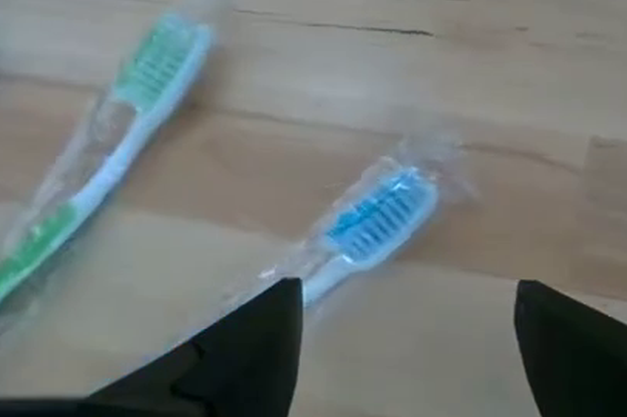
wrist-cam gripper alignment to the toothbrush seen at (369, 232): 0.8 cm to the left / 0.3 cm up
